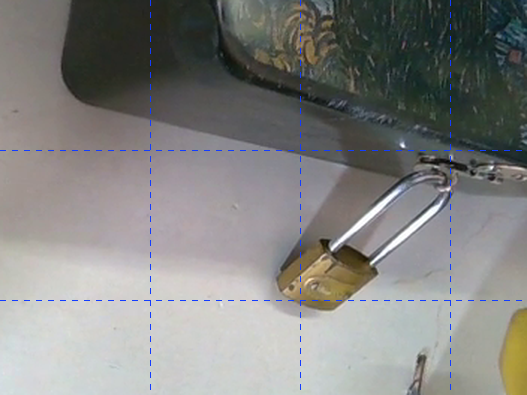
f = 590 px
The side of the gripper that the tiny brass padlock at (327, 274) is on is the right.
